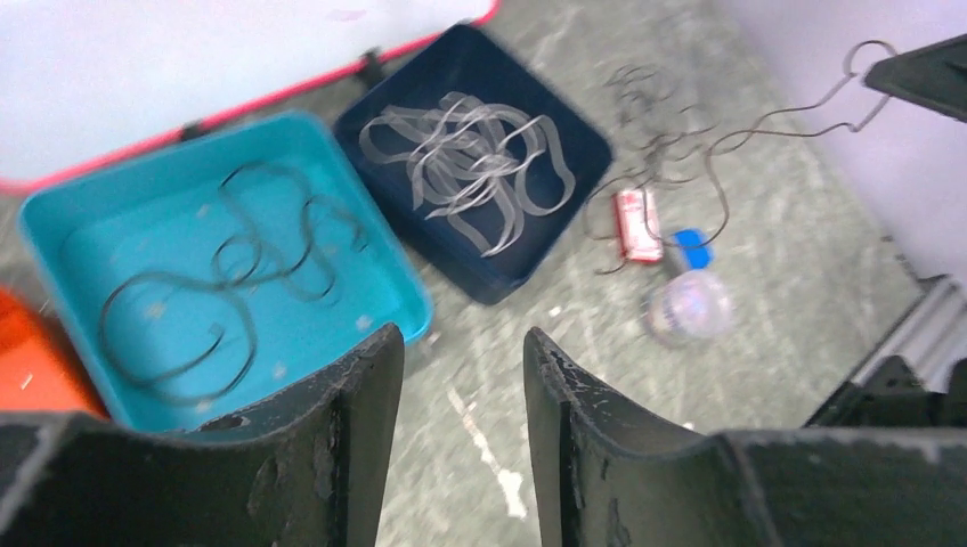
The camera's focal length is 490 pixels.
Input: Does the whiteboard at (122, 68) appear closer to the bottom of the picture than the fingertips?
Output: no
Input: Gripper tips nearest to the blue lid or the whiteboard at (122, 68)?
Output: the whiteboard
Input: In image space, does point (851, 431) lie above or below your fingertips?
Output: below
